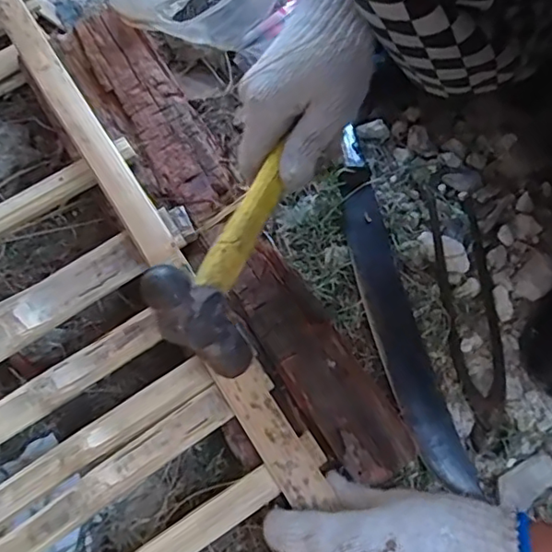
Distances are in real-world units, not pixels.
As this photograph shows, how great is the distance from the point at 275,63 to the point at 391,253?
0.673ft

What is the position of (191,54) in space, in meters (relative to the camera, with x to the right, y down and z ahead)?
(-0.085, -0.225, 0.577)

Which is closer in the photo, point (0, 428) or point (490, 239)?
point (0, 428)

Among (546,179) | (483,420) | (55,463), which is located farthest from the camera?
(546,179)

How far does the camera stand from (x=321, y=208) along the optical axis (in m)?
0.518

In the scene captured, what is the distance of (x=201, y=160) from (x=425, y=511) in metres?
0.318

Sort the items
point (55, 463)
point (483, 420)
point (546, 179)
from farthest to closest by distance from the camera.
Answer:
point (546, 179) → point (483, 420) → point (55, 463)

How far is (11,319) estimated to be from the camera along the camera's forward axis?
1.469 feet

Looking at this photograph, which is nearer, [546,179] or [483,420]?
[483,420]

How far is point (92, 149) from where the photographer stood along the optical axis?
0.471 meters

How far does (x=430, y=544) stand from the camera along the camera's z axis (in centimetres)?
32.7

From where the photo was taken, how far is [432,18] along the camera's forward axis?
0.324 m

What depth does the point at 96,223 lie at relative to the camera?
525 millimetres

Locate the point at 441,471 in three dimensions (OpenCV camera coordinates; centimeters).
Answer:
(12.9, 14.9, 45.7)

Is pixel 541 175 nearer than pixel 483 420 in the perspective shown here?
No

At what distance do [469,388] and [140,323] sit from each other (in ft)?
0.873

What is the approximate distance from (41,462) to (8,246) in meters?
0.200

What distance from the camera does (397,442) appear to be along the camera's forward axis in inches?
17.00

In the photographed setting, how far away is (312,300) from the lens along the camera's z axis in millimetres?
466

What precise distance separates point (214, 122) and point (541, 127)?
1.004 ft

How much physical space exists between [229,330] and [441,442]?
0.693 feet

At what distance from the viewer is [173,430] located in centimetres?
42.1

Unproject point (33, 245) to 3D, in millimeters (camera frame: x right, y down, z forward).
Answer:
(-214, -29, 527)
